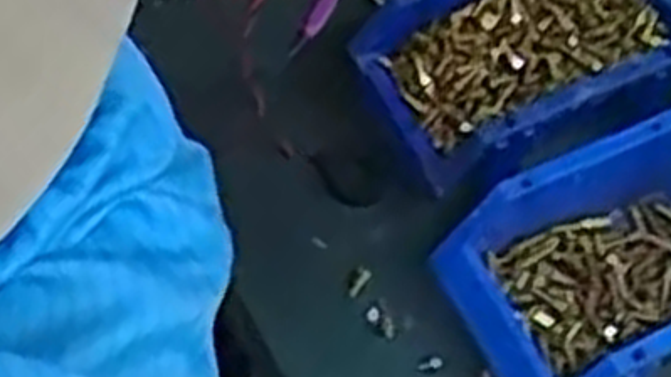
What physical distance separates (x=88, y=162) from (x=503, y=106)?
415mm

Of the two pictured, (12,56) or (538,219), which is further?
(538,219)

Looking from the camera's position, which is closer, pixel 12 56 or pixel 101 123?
pixel 12 56

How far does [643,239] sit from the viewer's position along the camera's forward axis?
27.27 inches

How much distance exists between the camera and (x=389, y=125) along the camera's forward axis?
69.6cm

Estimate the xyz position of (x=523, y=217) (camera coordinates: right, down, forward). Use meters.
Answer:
(0.096, 0.015, 0.667)

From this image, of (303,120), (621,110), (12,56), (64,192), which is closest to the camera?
(12,56)

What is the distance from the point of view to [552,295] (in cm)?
66.9

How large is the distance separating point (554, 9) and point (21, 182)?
0.46 metres

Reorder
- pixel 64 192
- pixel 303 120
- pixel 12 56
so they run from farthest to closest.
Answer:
pixel 303 120, pixel 64 192, pixel 12 56

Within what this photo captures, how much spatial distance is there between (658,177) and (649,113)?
0.04 metres

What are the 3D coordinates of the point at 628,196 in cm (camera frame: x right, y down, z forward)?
(15.6, 0.4, 70.0)

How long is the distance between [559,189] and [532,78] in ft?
0.21

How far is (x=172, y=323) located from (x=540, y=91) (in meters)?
0.42

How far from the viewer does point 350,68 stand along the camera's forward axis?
719mm

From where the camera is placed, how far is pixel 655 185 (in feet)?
2.30

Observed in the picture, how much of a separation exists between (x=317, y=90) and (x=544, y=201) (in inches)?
5.81

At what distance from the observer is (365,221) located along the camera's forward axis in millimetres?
700

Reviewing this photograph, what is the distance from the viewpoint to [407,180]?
2.262ft

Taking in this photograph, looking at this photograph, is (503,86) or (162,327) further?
(503,86)

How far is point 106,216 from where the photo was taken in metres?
0.32

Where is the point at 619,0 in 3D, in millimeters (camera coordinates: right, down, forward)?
(153, -101, 702)

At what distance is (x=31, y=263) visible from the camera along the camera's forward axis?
11.77 inches
